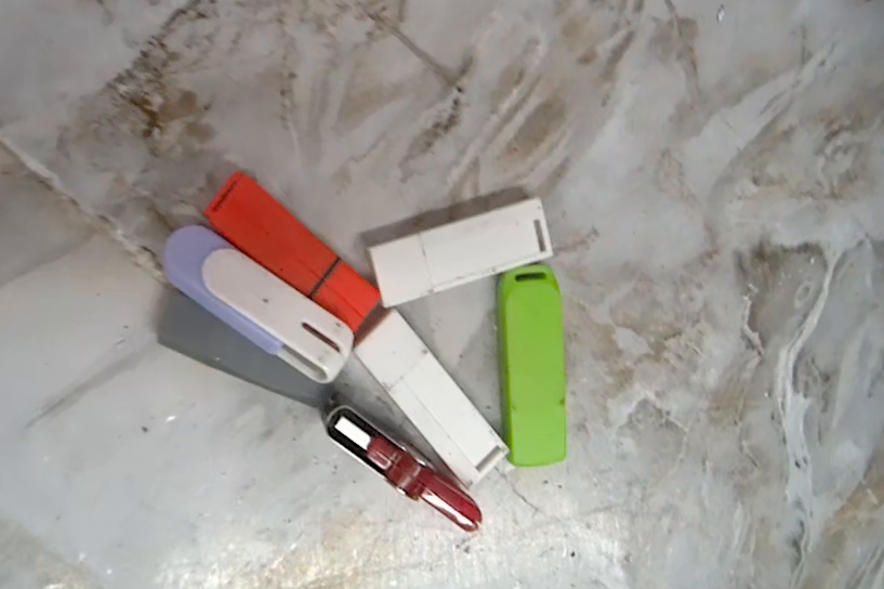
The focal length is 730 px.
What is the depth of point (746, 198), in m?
0.242
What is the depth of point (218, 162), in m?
0.216
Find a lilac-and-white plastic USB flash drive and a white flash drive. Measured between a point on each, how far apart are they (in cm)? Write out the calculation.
Lilac-and-white plastic USB flash drive: pixel (213, 274), depth: about 20.3 cm
White flash drive: pixel (488, 243), depth: about 22.1 cm
Gap across the image: about 8.1 cm
Depth gap = 22.1 - 20.3 = 1.8 cm
Straight-line distance = sqrt(gap across the image^2 + depth gap^2) = sqrt(8.1^2 + 1.8^2) = 8.3 cm
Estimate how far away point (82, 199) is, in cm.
21.0
